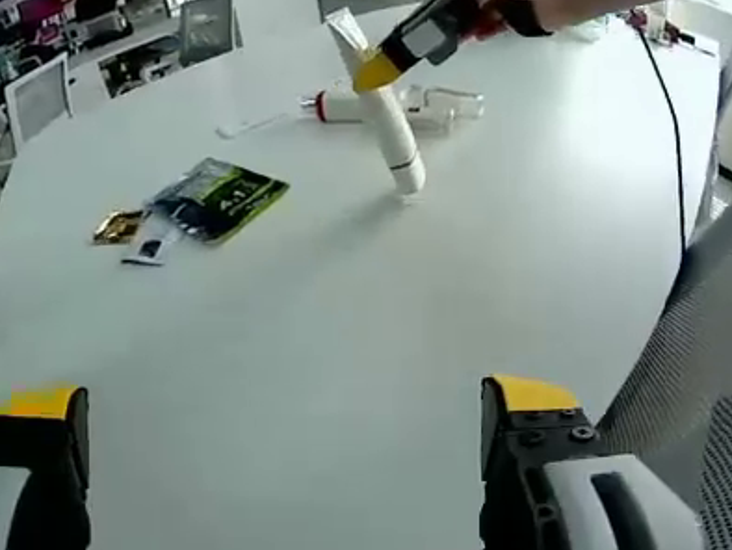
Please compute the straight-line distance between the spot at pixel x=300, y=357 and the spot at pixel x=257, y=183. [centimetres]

23.9 cm

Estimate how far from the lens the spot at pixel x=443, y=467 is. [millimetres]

214 mm

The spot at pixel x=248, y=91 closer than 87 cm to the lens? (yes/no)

yes

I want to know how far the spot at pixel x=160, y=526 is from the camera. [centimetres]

18.5 cm

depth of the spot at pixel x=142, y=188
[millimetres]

456 mm

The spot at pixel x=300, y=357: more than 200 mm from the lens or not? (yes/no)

yes

